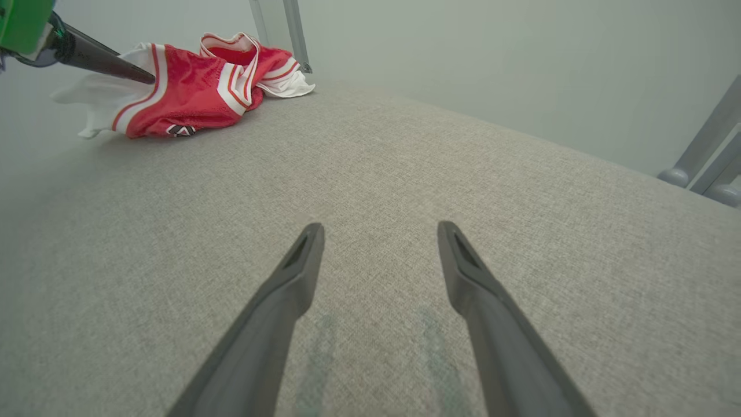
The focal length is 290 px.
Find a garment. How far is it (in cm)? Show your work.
Location: (209, 86)
Endpoints: (80, 102), (297, 69)
Apparent size = sqrt((297 - 80)^2 + (102 - 69)^2) = 219 px
Physical size: about 24.9 cm
Depth = focal length * physical size / apparent size = 290 * 24.9 / 219 = 33.0 cm
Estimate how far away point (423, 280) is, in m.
0.154
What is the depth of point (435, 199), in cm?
20.2
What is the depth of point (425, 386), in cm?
11.7
